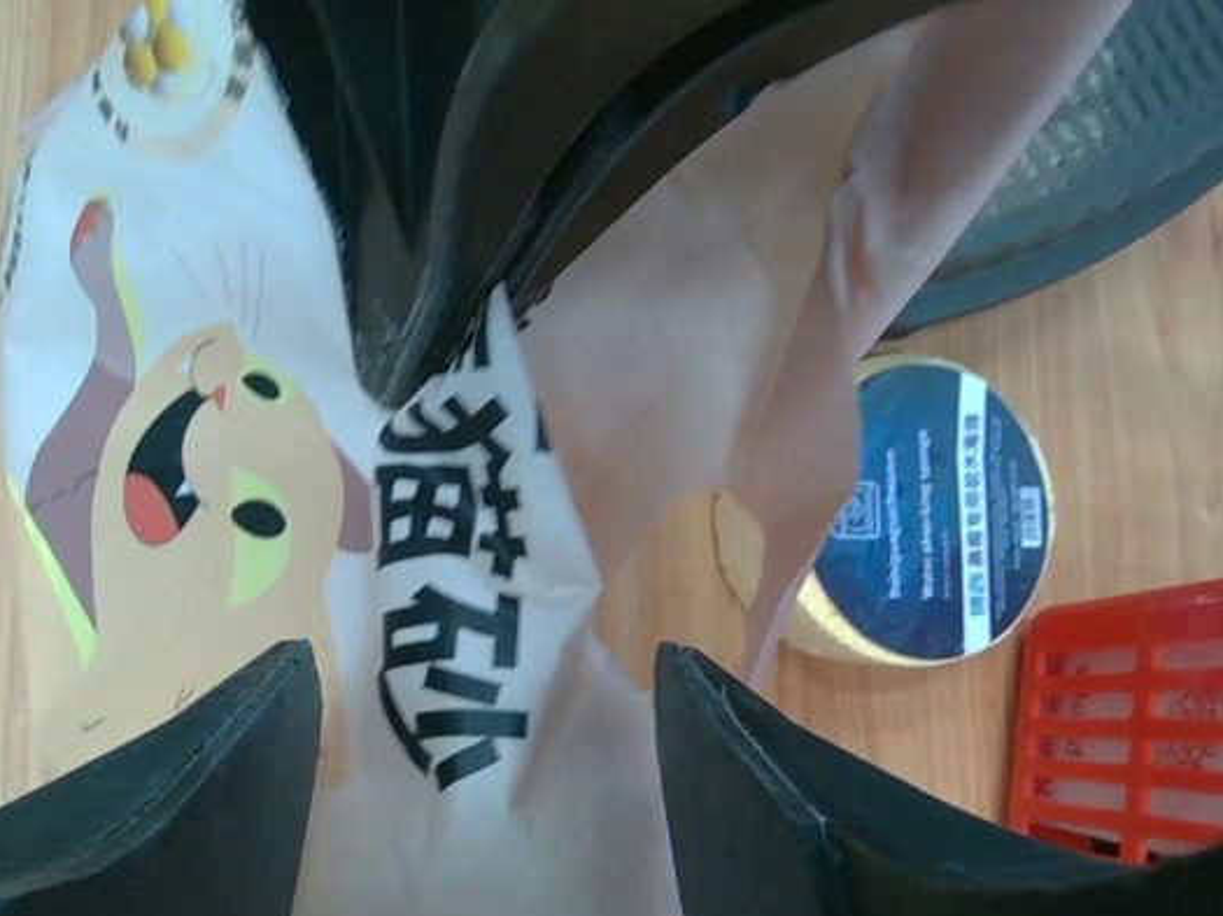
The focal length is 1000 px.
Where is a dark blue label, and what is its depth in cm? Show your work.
Location: (932, 553)
Endpoints: (906, 657), (976, 379)
Apparent size = sqrt((976 - 906)^2 + (657 - 379)^2) = 287 px
Physical size: about 9.5 cm
Distance = focal length * physical size / apparent size = 1000 * 9.5 / 287 = 33.1 cm
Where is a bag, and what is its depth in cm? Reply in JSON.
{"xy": [255, 511], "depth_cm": 18.5}
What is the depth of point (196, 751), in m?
0.10
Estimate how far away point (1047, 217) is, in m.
0.30
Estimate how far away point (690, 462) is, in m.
0.18
